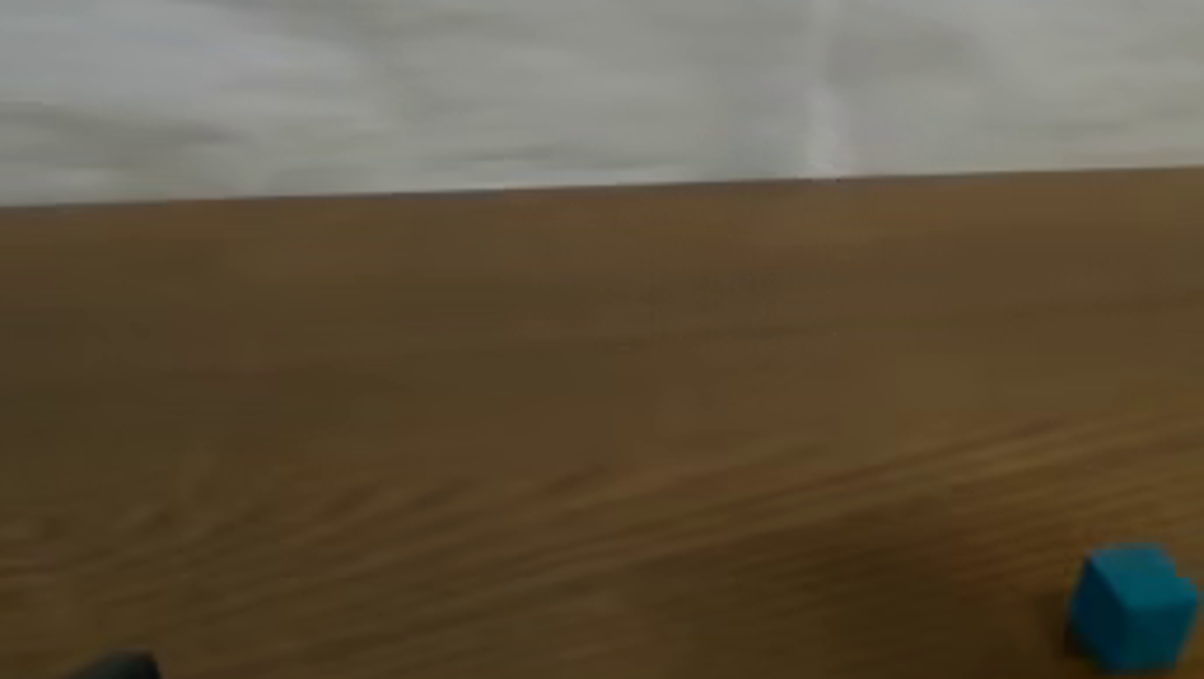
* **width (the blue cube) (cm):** 4
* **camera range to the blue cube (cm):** 34
